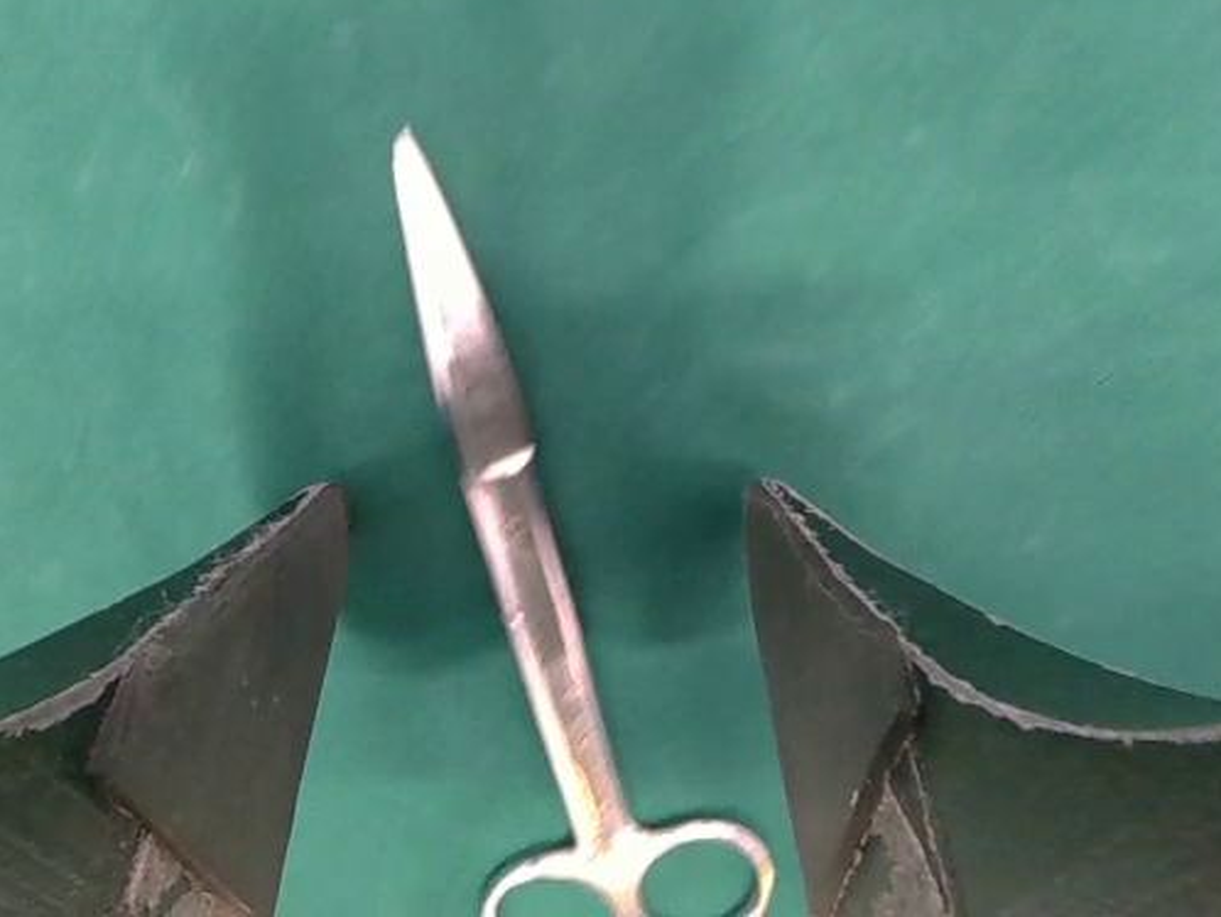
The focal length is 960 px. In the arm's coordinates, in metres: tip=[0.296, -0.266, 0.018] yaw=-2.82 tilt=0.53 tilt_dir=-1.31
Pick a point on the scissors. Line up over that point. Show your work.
Scissors: pixel (498, 476)
Going straight down, the gripper lands at: (546, 488)
Error right in the picture ≈ -0.008 m
Error up in the picture ≈ 0.003 m
Picture right, in the arm's axes = (cos(yaw), sin(yaw)) = (cos(-2.82), sin(-2.82)) = (-0.949, -0.316)
Picture up, in the arm's axes = (-sin(yaw), cos(yaw)) = (0.316, -0.949)
Move = error right × picture right + error up × picture up = -0.008 × (-0.949, -0.316) + 0.003 × (0.316, -0.949) = (0.009, 0.000) m
New position = tip + move = (0.296, -0.266) + (0.009, 0.000) = (0.305, -0.266) m
Length of the move = √(0.009² + 0.000²) = 0.009 m
Lined up already (within 0.02 m)? 0.009 < 0.02, so yes
